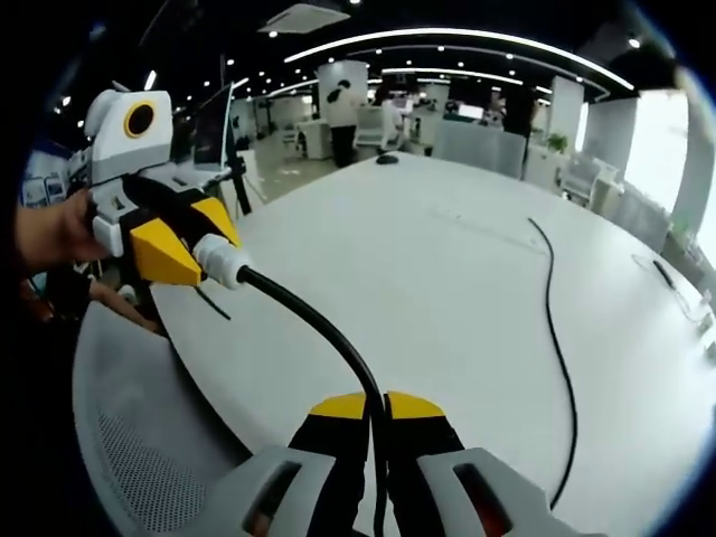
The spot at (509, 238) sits 46.9 centimetres from the camera.
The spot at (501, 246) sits 44.4 centimetres from the camera.
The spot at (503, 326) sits 29.5 centimetres from the camera.
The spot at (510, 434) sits 18.2 centimetres from the camera.
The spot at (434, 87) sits 395.9 centimetres from the camera.
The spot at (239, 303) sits 34.4 centimetres from the camera.
